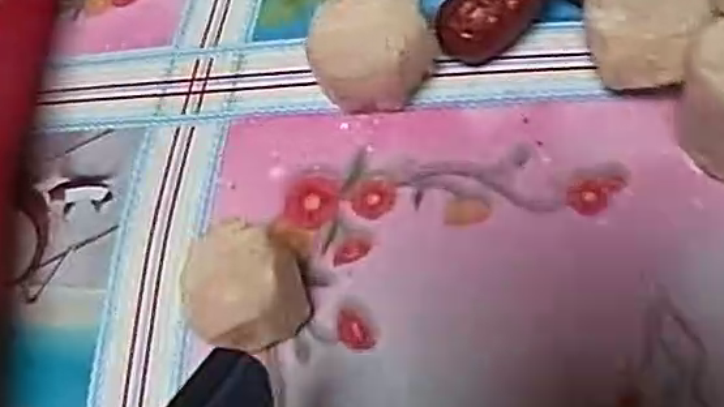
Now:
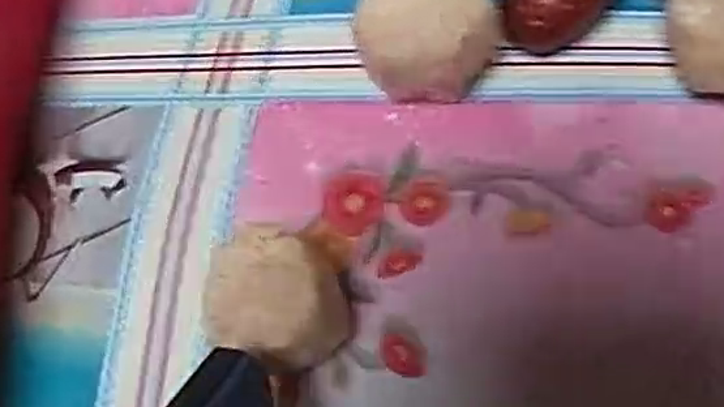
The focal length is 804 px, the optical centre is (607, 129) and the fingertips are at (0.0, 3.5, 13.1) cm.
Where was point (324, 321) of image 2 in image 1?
[286, 303]
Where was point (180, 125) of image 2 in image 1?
[160, 143]
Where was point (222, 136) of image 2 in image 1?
[196, 150]
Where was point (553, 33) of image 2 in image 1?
[483, 44]
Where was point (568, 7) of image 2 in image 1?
[493, 20]
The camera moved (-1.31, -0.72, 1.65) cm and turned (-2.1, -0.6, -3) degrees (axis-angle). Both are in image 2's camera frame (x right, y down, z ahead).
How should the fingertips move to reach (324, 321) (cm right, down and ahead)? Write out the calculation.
In image 1: (286, 303)
Lens distortion: large, but it has little effect on this depth
Corrected for the turn = (286, 303) rotated by (2.1, 0.6, 3) degrees = (290, 255)
Parallax in y = 255 − 321 = -66 px
Pixels from centre = 255 − 129 = 126 px
Depth = (focal length × move down − pixels from centre × move ahead) ÷ parallax = (804 × (-0.72) − 126 × 1.65) ÷ (-66) = (-578.88 − 207.9) ÷ (-66) = -786.78 ÷ (-66) = 11.9 cm
Right of the camera ≈ -4.5 cm
Down from the camera ≈ 3.0 cm
Offset = (right, down, depth) − fingertips = (-4.5, 3.0, 11.9) − (0.0, 3.5, 13.1) = (-4.5, -0.5, -1.2) cm
Would the fingertips close on that exact spot? maybe
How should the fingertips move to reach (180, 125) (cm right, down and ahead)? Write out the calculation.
In image 1: (160, 143)
Lens distortion: large, but it has little effect on this depth
Corrected for the turn = (160, 143) rotated by (2.1, 0.6, 3) degrees = (171, 90)
Parallax in y = 90 − 125 = -35 px
Pixels from centre = 90 − 129 = -39 px
Depth = (focal length × move down − pixels from centre × move ahead) ÷ parallax = (804 × (-0.72) − (-39) × 1.65) ÷ (-35) = (-578.88 − (-64.35)) ÷ (-35) = -514.53 ÷ (-35) = 14.7 cm
Right of the camera ≈ -8.7 cm
Down from the camera ≈ -0.1 cm
Offset = (right, down, depth) − fingertips = (-8.7, -0.1, 14.7) − (0.0, 3.5, 13.1) = (-8.7, -3.6, 1.6) cm
Would the fingertips close on that exact spot? no
